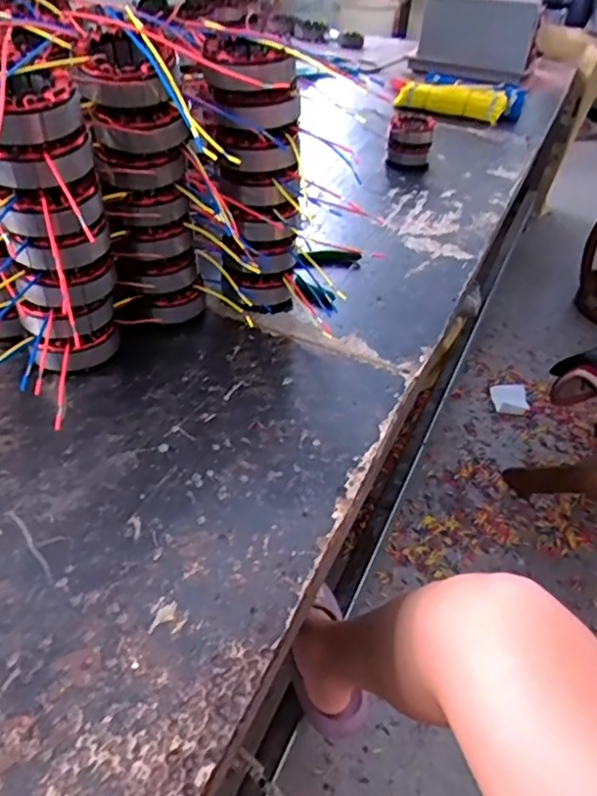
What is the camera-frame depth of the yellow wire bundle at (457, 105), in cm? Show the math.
Edge pixels: (400, 89), (506, 108)
Real span parallel to the image plane ≈ 25.1 cm
Span in pixels = √((506 − 400)² + (108 − 89)²) = 108 px
Focal length ≈ 600 px
Depth = focal length × real span / span in pixels = 600 × 25.1 / 108 = 139.4 cm
